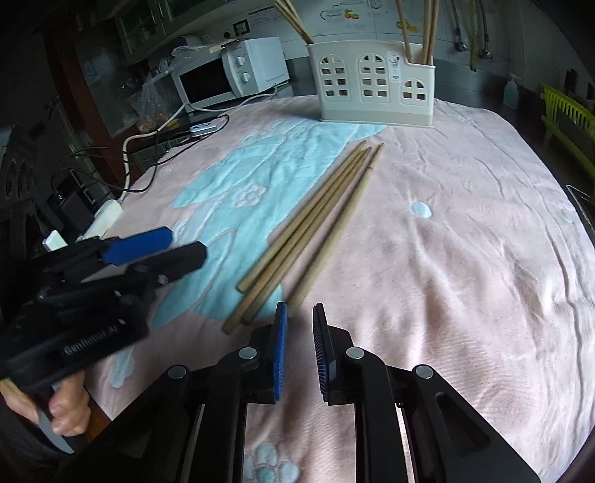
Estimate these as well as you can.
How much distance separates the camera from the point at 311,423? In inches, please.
3.8 inches
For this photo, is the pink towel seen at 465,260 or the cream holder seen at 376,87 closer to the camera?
The pink towel
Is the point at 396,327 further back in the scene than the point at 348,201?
Nope
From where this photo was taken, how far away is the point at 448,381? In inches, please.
3.6 inches
